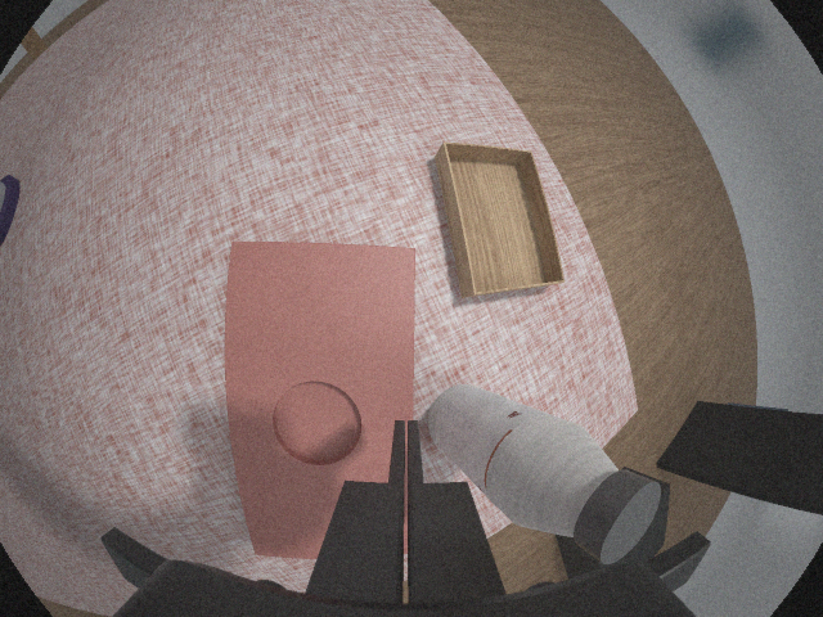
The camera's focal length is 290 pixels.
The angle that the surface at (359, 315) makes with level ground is 0°.
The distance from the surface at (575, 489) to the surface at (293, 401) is 15.3 cm.
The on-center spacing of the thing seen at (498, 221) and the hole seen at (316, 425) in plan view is 18.5 cm.
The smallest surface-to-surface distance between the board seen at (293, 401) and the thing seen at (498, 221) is 3.0 cm.
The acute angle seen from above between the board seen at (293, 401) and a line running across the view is 89°.
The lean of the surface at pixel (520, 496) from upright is 22°.
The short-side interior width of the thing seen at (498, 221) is 7.4 cm.
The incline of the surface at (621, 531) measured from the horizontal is 0°.
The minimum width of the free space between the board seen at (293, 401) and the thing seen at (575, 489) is 1.3 cm.
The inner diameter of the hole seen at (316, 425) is 5.3 cm.
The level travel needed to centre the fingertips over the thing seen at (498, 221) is 15.0 cm.
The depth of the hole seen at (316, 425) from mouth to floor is 0.8 cm.
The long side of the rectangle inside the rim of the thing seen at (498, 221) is 10.4 cm.
